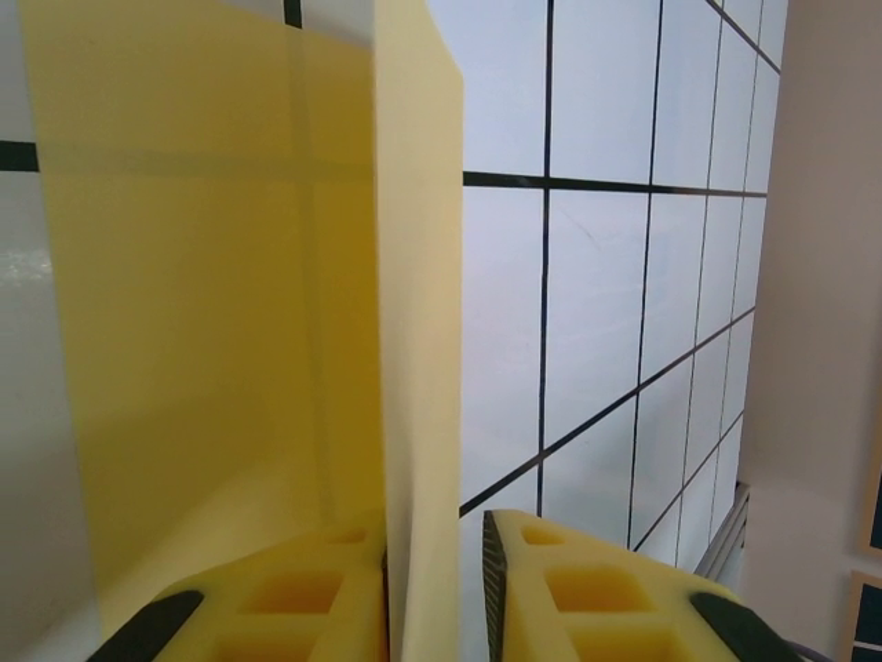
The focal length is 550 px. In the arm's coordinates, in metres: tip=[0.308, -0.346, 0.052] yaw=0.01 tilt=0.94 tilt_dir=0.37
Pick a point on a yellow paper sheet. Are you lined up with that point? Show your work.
Yellow paper sheet: pixel (207, 130)
Going straight down, the gripper lands at: (297, 471)
Error right in the picture ≈ -0.015 m
Error up in the picture ≈ 0.068 m
Picture right, in the arm's axes = (cos(yaw), sin(yaw)) = (cos(0.01), sin(0.01)) = (1.000, 0.010)
Picture up, in the arm's axes = (-sin(yaw), cos(yaw)) = (-0.010, 1.000)
Move = error right × picture right + error up × picture up = -0.015 × (1.000, 0.010) + 0.068 × (-0.010, 1.000) = (-0.016, 0.068) m
Target = tip + move = (0.308, -0.346) + (-0.016, 0.068) = (0.292, -0.278) m
Length of the move = √((-0.016)² + 0.068²) = 0.070 m
Lined up (within 0.02 m)? 0.070 ≥ 0.02, so no
